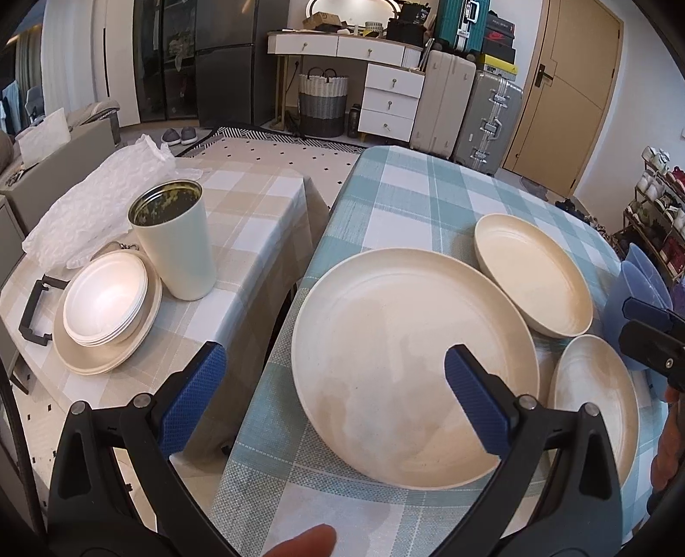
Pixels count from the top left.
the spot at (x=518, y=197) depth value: 0.49 m
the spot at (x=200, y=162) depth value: 0.58 m
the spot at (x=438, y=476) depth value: 0.14 m
